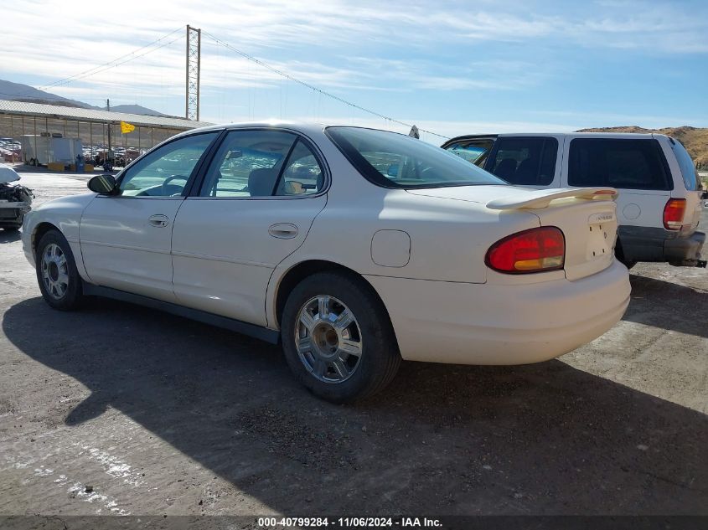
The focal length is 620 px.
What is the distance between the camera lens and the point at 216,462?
2779mm

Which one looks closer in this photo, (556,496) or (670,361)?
(556,496)

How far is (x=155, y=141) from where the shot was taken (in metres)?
62.7

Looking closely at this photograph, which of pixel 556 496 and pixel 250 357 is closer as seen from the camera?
pixel 556 496

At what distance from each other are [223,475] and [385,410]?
103cm

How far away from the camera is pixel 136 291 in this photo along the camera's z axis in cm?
462

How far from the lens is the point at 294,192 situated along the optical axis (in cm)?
370

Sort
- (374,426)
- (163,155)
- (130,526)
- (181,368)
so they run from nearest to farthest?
(130,526) → (374,426) → (181,368) → (163,155)

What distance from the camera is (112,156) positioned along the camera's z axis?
4116 centimetres

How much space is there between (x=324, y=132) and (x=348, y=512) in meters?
2.23

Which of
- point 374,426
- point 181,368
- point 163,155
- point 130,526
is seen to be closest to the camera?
point 130,526

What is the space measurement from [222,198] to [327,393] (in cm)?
148

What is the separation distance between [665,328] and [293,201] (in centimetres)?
362

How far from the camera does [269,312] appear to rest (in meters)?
3.70

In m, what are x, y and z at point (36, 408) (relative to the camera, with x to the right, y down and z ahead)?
(-1.71, 0.77, 3.31)

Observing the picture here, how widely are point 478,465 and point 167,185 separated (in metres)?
2.99

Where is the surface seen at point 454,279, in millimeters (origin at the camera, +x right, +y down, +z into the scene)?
(484, 69, 2963)

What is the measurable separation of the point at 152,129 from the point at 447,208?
155 feet

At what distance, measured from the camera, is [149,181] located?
15.4 feet

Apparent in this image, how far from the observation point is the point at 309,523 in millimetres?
2344

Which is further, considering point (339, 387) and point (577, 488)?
point (339, 387)

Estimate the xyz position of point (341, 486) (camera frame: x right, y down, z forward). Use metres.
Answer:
(-0.05, 0.93, 2.60)

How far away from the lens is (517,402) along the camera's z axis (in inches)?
140
